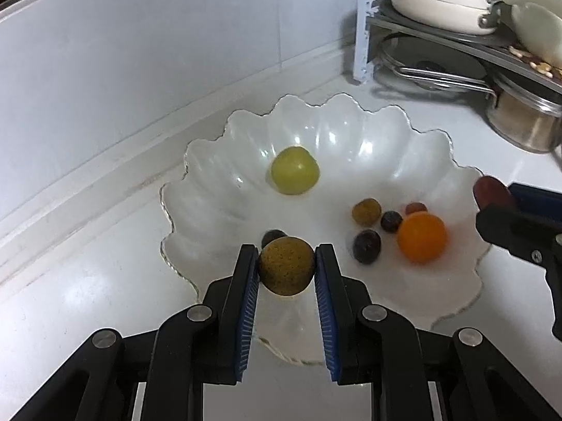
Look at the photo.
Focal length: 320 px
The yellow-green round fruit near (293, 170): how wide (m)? 0.046
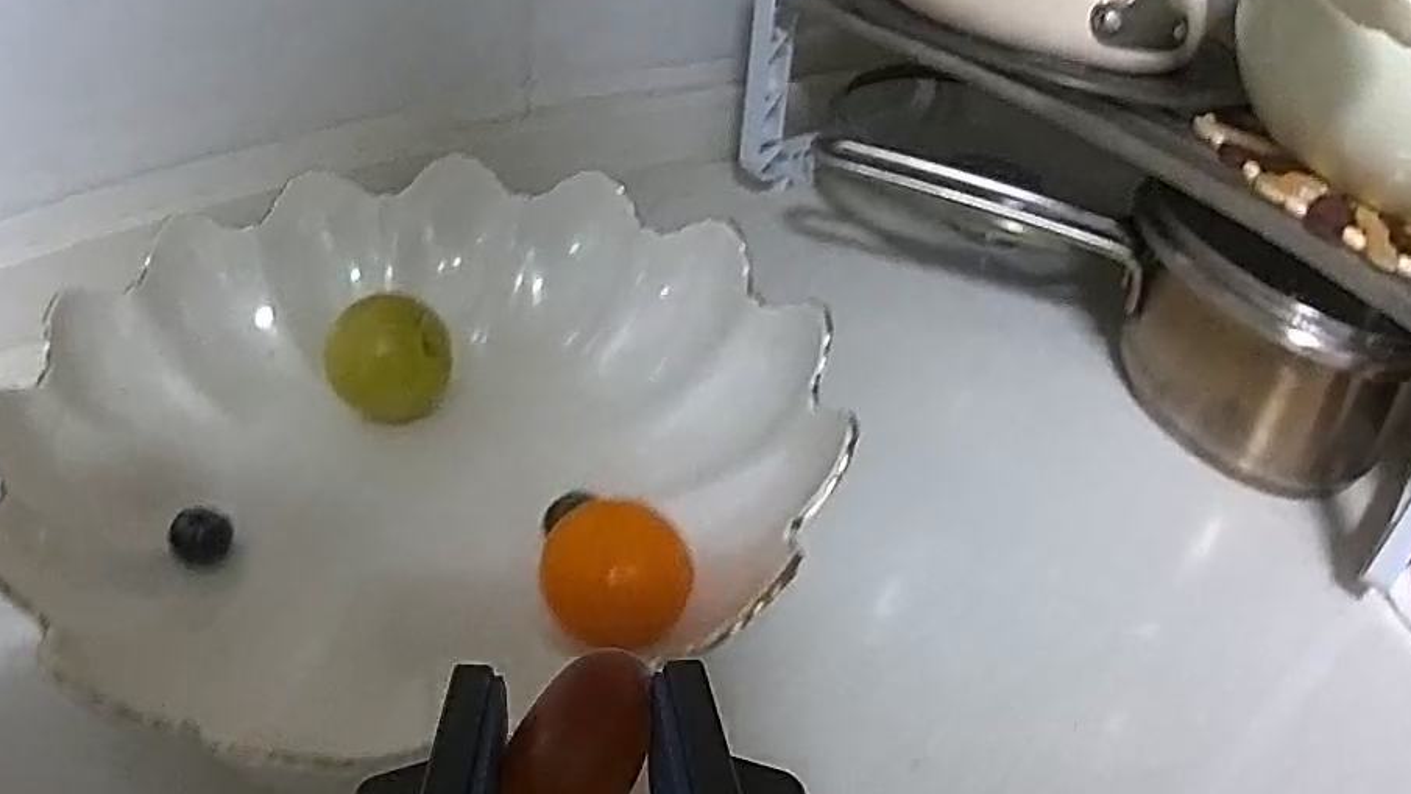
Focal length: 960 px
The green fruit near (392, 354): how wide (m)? 0.048
